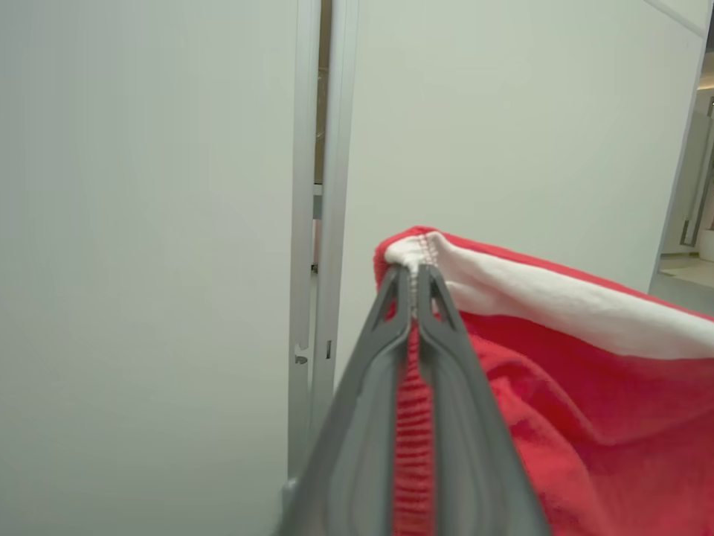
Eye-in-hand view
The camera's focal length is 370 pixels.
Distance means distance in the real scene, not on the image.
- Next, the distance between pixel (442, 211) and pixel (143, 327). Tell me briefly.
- Estimated: 49.4 centimeters.
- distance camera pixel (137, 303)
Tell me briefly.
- Maybe 51.1 centimeters.
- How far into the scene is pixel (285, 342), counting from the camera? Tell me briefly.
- Looks like 60.2 centimeters.
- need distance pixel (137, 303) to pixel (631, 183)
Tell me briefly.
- They're about 106.8 centimeters apart.
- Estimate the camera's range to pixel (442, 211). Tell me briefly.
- Approximately 65.0 centimeters.
